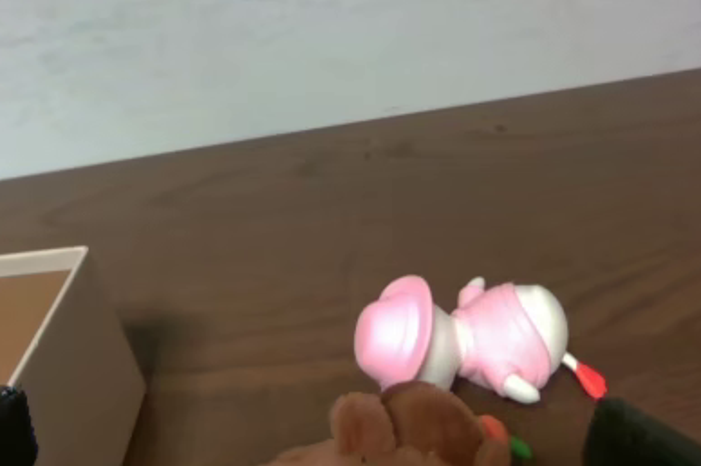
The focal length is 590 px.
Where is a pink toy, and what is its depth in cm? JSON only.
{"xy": [495, 344], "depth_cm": 28.9}
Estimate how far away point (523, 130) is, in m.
0.553
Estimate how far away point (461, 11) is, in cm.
56.7
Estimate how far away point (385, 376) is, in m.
0.286
